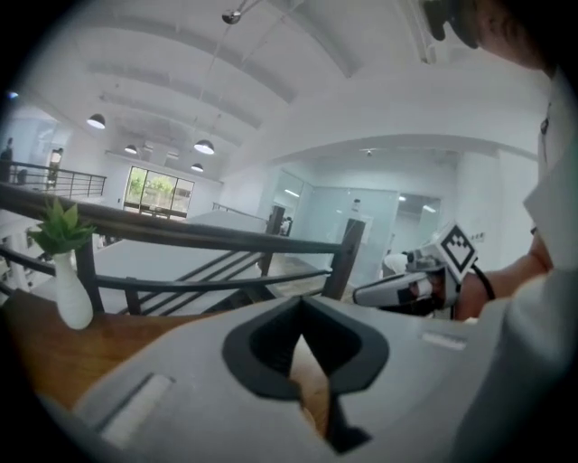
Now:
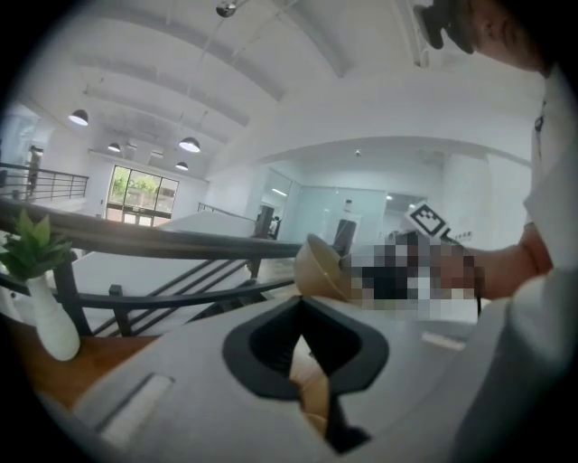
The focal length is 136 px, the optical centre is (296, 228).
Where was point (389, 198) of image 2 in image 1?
[402, 199]
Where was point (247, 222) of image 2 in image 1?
[259, 222]
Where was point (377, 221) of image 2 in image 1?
[390, 222]
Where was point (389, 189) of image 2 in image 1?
[402, 190]
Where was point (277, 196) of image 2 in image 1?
[290, 197]
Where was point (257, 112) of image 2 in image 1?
[269, 114]
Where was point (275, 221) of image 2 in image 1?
[287, 221]
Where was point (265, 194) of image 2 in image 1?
[277, 195]
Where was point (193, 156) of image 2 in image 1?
[208, 158]
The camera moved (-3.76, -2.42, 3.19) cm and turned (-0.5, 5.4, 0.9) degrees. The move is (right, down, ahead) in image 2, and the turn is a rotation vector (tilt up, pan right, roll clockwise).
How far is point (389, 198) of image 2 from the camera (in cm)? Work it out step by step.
Match in image 1: (402, 199)
Lens distortion: too large to triangulate
Depth ≈ 285.2 cm
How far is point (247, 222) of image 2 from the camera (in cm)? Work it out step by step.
Match in image 1: (259, 222)
Lens distortion: small
Corrected for the turn = (259, 222) rotated by (0.5, -5.4, -0.9) degrees = (245, 221)
Shift in x = 245 - 247 = -2 px, too small to triangulate
Depth ≈ 218.1 cm
